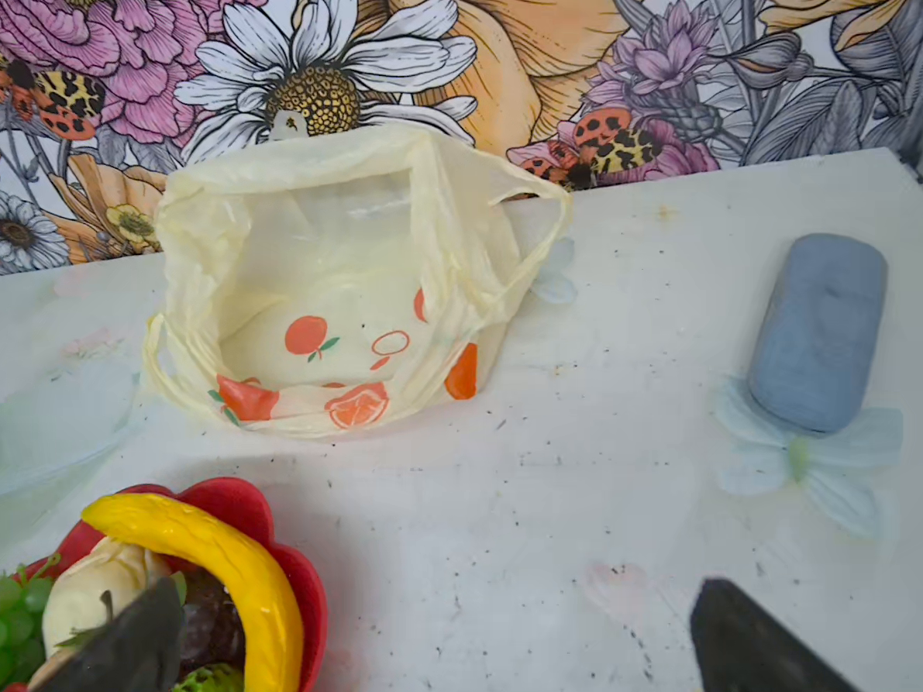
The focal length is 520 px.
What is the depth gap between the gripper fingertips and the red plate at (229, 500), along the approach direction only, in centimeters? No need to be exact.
20 centimeters
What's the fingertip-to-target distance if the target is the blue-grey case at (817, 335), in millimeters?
344 millimeters
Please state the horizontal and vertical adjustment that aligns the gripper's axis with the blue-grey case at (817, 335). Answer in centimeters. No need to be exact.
25 centimeters to the right, then 7 centimeters down
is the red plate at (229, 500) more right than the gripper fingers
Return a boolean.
false
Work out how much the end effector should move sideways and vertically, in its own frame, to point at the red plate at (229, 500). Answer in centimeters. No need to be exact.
14 centimeters to the left, then 17 centimeters down
